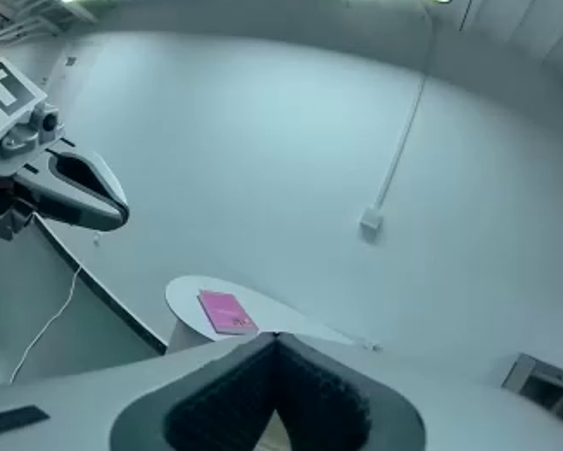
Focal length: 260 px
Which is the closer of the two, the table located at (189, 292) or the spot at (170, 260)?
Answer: Closer: the table located at (189, 292)
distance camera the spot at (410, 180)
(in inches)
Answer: Around 45.7 in.
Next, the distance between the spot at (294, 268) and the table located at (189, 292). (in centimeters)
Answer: I'd say 53.9 cm.
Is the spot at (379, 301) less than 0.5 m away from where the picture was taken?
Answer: no
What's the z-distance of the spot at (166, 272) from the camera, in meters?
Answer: Somewhere near 1.554 m.
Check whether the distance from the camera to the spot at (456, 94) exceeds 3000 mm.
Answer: no
